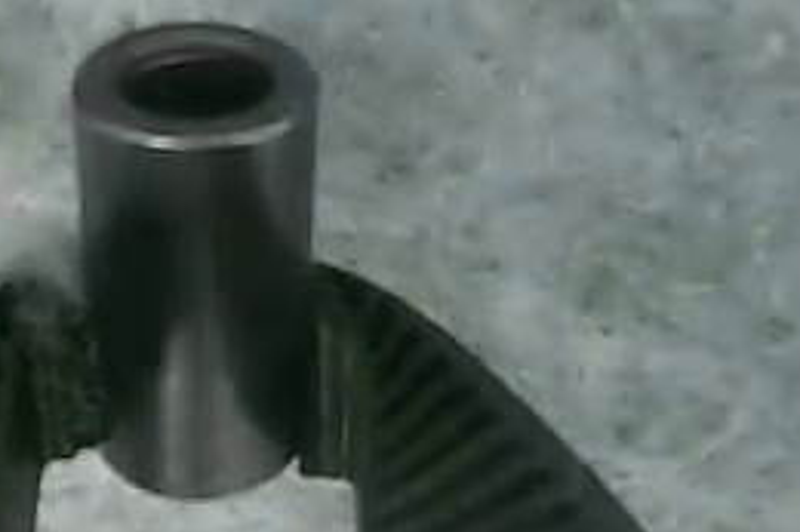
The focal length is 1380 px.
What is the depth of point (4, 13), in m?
0.13
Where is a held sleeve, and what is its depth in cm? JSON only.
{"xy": [195, 229], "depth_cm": 10.4}
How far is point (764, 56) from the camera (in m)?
0.13
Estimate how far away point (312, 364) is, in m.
0.12
